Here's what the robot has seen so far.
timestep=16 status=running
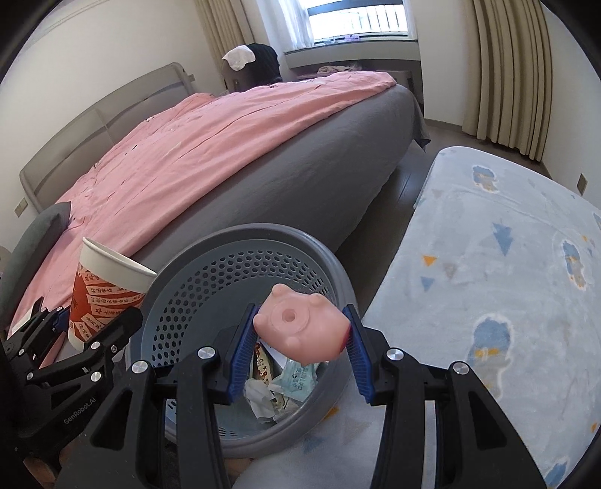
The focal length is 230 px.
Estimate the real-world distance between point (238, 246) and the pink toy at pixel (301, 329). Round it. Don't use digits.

Twenty-three centimetres

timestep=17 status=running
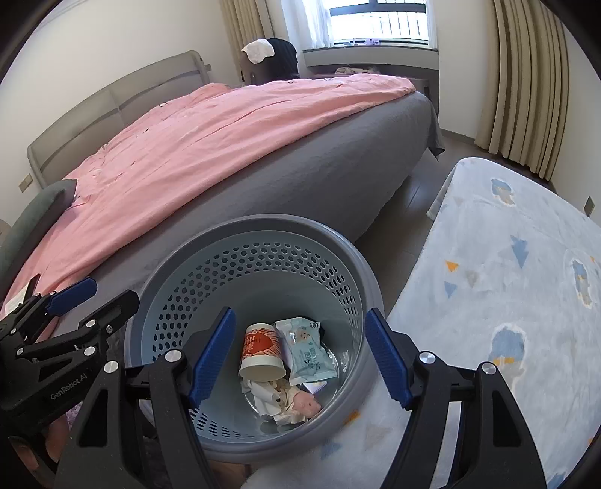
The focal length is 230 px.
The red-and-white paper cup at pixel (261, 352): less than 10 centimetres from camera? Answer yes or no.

No

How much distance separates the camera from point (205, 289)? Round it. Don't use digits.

Thirty-one centimetres

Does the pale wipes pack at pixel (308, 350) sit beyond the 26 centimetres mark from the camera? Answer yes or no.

Yes

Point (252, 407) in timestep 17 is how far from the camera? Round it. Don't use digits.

Thirty-four centimetres

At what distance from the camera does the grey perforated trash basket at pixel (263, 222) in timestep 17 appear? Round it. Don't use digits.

Twenty-eight centimetres

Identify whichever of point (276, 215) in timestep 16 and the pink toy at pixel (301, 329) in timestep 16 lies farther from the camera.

Point (276, 215) in timestep 16

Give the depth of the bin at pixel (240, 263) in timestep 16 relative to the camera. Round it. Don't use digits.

Thirty-three centimetres

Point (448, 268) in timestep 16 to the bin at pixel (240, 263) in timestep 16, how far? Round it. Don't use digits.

Twenty-seven centimetres

